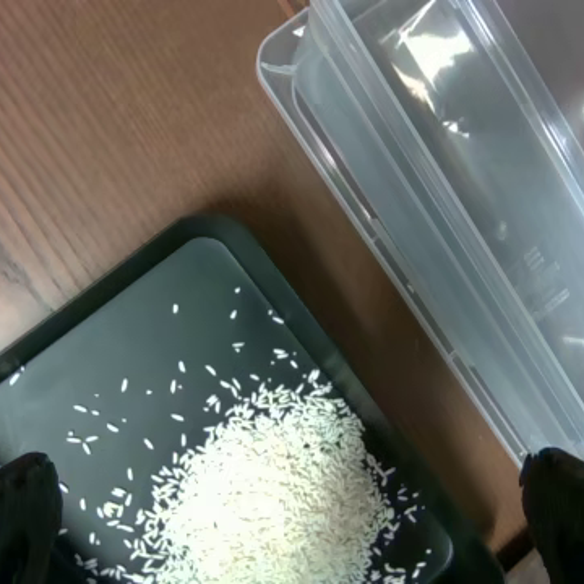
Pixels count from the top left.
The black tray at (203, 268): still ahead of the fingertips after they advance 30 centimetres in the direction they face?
No.
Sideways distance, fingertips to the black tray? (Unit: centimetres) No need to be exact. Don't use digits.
Left by four centimetres.
